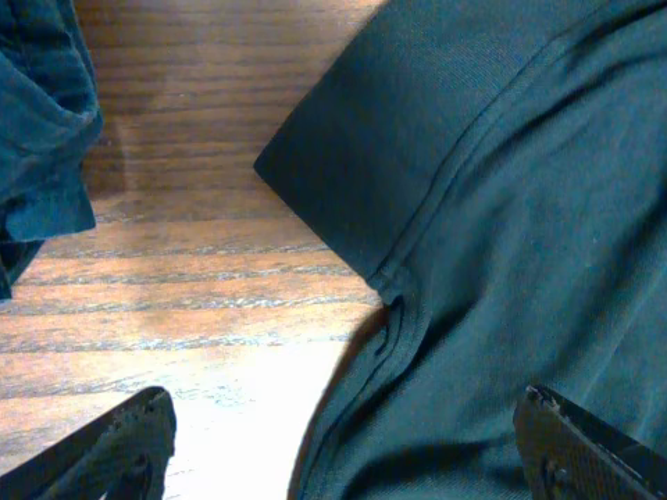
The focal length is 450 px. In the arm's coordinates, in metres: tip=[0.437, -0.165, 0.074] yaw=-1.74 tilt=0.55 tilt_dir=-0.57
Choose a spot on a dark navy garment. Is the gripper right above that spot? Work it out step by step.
Dark navy garment: pixel (0, 117)
Going straight down, the gripper lands at: (296, 347)
Offset right in the picture ~ -0.059 m
Offset up in the picture ~ 0.053 m
Picture right, in the arm's axes = (cos(yaw), sin(yaw)) = (cos(-1.74), sin(-1.74)) = (-0.168, -0.986)
Picture up, in the arm's axes = (-sin(yaw), cos(yaw)) = (0.986, -0.168)
Move = offset right * picture right + offset up * picture up = -0.059 * (-0.168, -0.986) + 0.053 * (0.986, -0.168) = (0.062, 0.049) m
New position = tip + move = (0.437, -0.165) + (0.062, 0.049) = (0.499, -0.116) m
Distance to move = sqrt(0.062**2 + 0.049**2) = 0.079 m
Lined up (within 0.02 m)? 0.079 >= 0.02, so no
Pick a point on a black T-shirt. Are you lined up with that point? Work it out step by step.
Black T-shirt: pixel (528, 153)
Going straight down, the gripper lands at: (296, 347)
Offset right in the picture ~ 0.100 m
Offset up in the picture ~ 0.081 m
Picture right, in the arm's axes = (cos(yaw), sin(yaw)) = (cos(-1.74), sin(-1.74)) = (-0.168, -0.986)
Picture up, in the arm's axes = (-sin(yaw), cos(yaw)) = (0.986, -0.168)
Move = offset right * picture right + offset up * picture up = 0.100 * (-0.168, -0.986) + 0.081 * (0.986, -0.168) = (0.063, -0.112) m
New position = tip + move = (0.437, -0.165) + (0.063, -0.112) = (0.500, -0.277) m
Distance to move = sqrt(0.063**2 + (-0.112)**2) = 0.129 m
Lined up (within 0.02 m)? 0.129 >= 0.02, so no
